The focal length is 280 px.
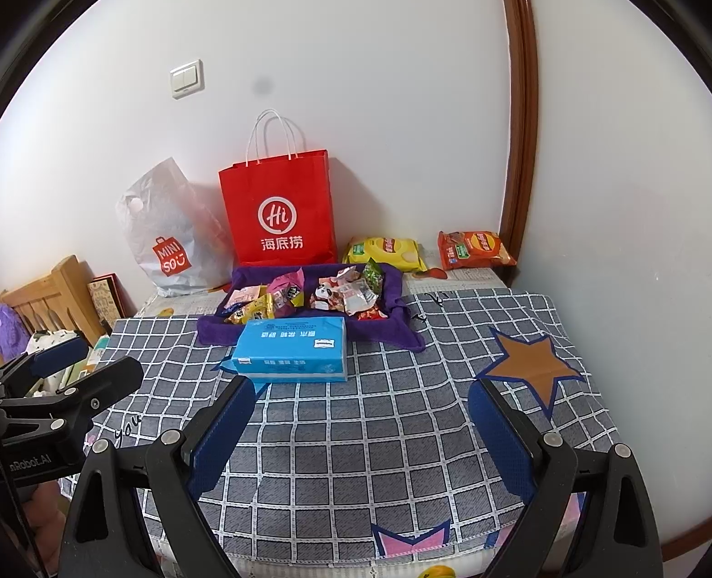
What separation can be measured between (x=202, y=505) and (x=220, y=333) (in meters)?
0.284

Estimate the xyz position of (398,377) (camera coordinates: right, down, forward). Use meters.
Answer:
(0.059, 0.123, 0.375)

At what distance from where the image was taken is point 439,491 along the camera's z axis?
22.9cm

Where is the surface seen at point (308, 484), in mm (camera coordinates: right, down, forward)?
(-53, 210, 247)

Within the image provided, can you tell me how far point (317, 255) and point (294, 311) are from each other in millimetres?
156

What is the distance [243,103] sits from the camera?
0.496 metres

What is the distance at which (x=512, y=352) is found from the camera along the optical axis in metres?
0.391

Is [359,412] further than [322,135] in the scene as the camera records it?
No

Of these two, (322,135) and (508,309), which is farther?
(322,135)

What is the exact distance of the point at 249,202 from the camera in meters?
0.541

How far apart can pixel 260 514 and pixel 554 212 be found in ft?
2.445

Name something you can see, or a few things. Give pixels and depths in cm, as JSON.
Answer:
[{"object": "brown star", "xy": [534, 361], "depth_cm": 36.5}]

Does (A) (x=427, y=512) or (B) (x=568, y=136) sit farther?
(B) (x=568, y=136)

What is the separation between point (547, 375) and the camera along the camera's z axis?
33.2 centimetres

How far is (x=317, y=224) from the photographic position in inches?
22.52

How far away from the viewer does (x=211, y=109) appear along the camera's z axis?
0.492 m

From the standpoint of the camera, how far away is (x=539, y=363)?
360 millimetres

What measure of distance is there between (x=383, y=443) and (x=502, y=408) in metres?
0.245
